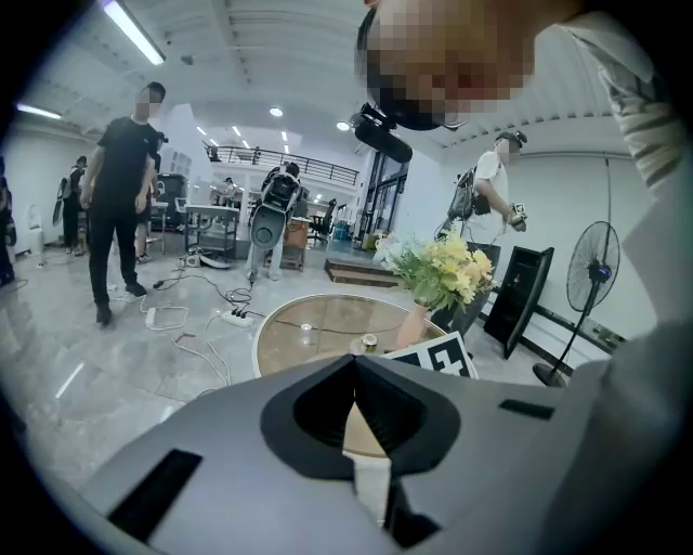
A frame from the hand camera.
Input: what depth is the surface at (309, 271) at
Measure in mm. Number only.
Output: 2426
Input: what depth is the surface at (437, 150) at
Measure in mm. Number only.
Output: 2516
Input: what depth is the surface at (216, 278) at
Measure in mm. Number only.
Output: 1479
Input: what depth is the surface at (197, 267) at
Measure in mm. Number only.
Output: 1573
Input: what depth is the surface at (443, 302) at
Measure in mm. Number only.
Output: 317
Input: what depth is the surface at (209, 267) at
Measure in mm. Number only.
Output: 1682
